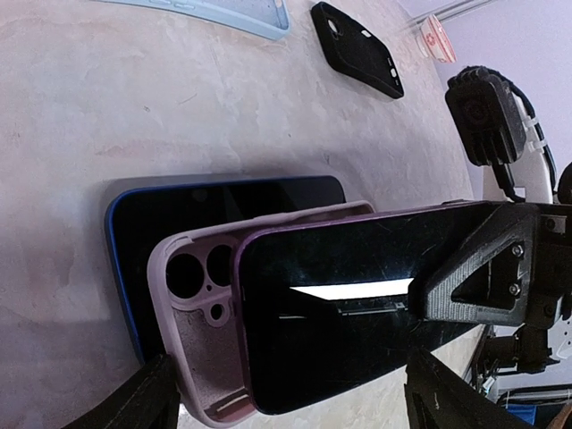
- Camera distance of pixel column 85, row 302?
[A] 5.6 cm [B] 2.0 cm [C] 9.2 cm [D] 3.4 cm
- C
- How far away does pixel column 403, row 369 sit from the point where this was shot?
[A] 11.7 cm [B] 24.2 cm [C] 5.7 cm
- B
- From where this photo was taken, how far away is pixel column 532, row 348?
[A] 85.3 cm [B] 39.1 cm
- B
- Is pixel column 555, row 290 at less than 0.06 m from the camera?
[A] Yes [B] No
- B
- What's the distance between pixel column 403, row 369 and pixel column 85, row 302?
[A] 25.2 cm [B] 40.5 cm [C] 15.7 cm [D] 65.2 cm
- A
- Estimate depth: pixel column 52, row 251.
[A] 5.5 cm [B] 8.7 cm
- B
